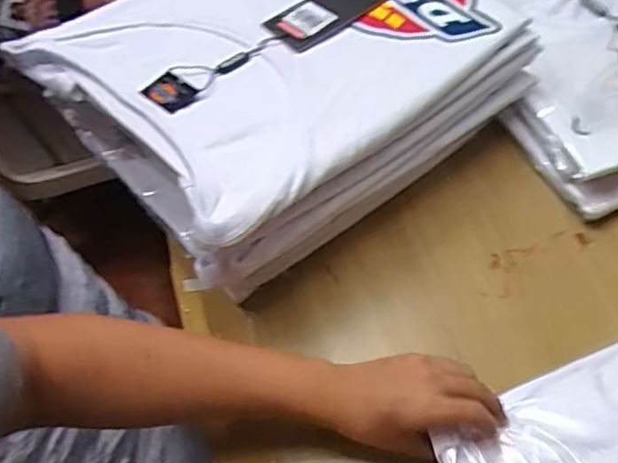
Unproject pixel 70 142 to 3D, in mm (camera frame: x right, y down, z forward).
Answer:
(-457, -165, 1321)

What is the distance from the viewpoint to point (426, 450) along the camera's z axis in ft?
1.308

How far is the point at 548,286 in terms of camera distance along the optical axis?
504 millimetres

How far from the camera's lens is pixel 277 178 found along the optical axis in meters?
0.438

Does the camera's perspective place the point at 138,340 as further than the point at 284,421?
No

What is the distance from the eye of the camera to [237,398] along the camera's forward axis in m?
0.393

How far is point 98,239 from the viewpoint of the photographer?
1.446 m

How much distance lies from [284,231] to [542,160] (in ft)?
0.854

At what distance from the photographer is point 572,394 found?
422 millimetres

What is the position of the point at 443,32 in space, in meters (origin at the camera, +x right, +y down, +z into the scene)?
(0.120, -0.170, 0.547)

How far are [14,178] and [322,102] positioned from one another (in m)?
1.042

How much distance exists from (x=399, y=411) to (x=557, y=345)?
0.577 feet

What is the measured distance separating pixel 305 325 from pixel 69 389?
19.6 centimetres

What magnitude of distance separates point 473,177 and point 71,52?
1.146ft

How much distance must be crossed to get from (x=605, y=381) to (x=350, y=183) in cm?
24.6

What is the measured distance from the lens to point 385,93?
0.492m

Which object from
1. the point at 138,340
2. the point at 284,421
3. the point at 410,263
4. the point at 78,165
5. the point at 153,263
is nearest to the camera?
the point at 138,340

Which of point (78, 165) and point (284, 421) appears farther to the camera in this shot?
point (78, 165)

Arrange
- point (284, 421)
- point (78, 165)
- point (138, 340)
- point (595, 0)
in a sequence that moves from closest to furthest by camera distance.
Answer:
1. point (138, 340)
2. point (284, 421)
3. point (595, 0)
4. point (78, 165)

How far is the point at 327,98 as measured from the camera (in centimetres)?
49.0

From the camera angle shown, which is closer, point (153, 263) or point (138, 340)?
point (138, 340)

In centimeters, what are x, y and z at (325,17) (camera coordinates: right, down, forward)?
(1.8, -17.9, 55.4)

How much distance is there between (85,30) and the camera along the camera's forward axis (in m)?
0.554
